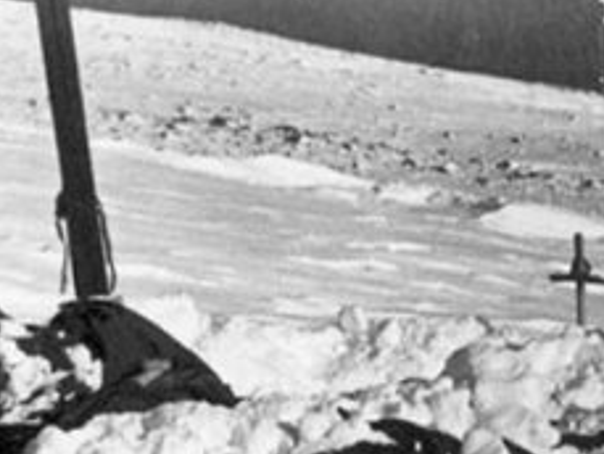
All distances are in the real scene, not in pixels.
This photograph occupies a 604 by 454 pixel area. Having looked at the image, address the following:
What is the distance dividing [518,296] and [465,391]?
765cm

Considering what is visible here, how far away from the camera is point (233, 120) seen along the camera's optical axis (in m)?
33.2

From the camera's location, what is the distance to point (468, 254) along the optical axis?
669 inches

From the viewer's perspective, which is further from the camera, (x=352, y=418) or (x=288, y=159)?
(x=288, y=159)

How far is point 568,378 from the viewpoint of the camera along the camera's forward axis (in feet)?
24.5

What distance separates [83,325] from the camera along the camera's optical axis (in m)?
7.22

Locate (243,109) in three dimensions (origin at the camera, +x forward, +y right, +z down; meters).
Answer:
(35.84, -1.37, -2.85)

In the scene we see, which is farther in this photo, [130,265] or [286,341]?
[130,265]

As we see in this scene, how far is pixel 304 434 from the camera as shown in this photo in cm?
597

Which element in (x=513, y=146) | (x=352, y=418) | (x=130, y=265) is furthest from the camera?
(x=513, y=146)

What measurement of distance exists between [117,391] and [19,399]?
0.55m

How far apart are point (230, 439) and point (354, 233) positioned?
481 inches

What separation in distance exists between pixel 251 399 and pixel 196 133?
23.4m

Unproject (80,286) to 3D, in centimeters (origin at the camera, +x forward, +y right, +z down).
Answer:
(889, -131, 36)

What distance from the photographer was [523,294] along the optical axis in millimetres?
14337

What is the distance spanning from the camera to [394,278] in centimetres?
1483

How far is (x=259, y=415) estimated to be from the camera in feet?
20.2

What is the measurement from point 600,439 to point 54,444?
230 centimetres

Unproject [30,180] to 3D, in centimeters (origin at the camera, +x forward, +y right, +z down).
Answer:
(1987, -354, -59)

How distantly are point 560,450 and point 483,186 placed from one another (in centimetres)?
1924

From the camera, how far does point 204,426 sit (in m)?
6.03

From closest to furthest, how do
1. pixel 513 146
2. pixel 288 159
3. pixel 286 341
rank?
pixel 286 341 → pixel 288 159 → pixel 513 146
